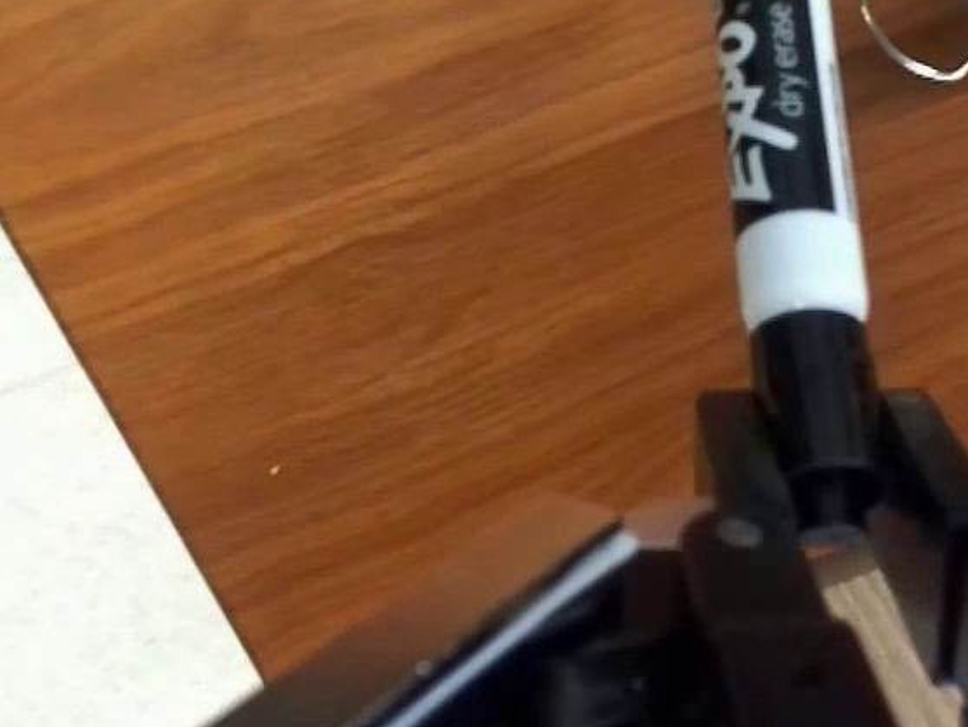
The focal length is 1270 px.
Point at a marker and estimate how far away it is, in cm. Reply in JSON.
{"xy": [798, 254], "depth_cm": 16.8}
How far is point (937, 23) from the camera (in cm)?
34.6
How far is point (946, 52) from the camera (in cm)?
35.0
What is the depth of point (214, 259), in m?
0.354
